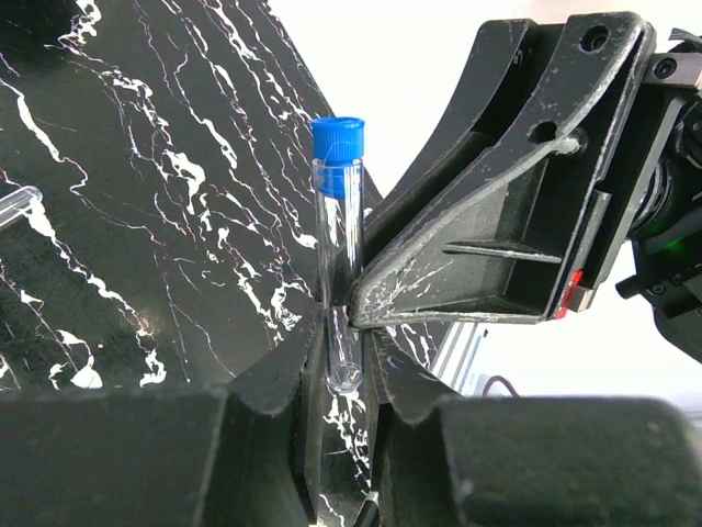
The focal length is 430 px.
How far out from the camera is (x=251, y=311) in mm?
379

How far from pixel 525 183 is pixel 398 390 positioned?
3.73 inches

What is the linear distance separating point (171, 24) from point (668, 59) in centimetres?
41.9

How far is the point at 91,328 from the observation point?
0.28 metres

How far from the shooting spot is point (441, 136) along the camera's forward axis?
0.492 ft

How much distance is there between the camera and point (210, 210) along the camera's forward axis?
37.7 centimetres

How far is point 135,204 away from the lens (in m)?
0.33

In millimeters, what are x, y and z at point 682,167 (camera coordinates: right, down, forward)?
(152, -46, 194)

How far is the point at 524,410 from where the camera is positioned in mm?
34

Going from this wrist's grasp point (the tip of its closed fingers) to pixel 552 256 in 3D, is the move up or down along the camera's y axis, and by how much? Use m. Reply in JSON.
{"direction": "up", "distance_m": 0.023}

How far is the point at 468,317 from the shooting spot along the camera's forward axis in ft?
0.46

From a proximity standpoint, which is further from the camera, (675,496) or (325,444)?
(325,444)

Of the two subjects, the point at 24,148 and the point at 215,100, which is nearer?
the point at 24,148

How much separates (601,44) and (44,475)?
16.3 cm

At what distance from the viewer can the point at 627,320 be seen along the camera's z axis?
2.008ft

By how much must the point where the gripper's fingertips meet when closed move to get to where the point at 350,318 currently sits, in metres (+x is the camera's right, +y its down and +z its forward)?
(0.001, -0.005, -0.027)

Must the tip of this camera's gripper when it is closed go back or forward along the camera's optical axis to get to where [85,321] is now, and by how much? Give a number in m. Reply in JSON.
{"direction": "forward", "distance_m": 0.129}

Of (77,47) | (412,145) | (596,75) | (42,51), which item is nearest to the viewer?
(596,75)

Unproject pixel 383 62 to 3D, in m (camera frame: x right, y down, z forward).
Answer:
(0.042, -0.278, 0.575)

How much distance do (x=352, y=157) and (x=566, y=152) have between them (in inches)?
2.96

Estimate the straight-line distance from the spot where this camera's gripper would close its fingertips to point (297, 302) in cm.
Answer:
28.0

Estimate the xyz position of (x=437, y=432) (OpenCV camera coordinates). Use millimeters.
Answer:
(9, 17, 43)

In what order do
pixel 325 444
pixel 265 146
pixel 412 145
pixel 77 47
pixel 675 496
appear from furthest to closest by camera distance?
pixel 412 145
pixel 265 146
pixel 325 444
pixel 77 47
pixel 675 496

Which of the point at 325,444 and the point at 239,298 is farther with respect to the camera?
the point at 325,444

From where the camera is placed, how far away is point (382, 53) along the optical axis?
571 millimetres

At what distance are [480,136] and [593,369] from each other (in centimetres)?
65.8

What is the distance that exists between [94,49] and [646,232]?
0.41m
